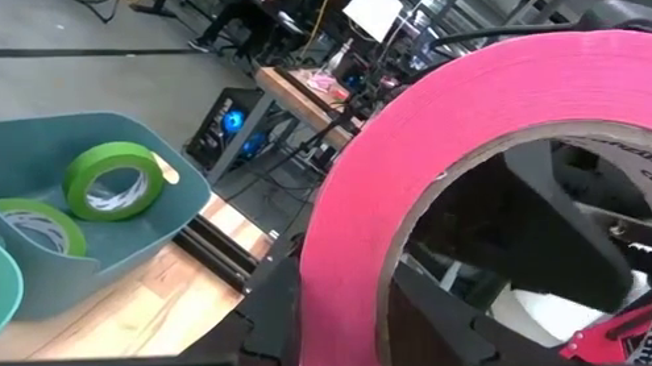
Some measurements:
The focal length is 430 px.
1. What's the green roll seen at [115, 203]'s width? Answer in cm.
Roughly 11.7 cm
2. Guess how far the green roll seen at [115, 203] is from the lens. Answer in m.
Roughly 0.575 m
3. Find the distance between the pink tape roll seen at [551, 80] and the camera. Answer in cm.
Roughly 8.8 cm
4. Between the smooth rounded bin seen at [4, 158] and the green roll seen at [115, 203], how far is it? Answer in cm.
Roughly 14.4 cm
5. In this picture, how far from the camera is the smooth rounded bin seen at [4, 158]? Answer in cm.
Roughly 45.8 cm
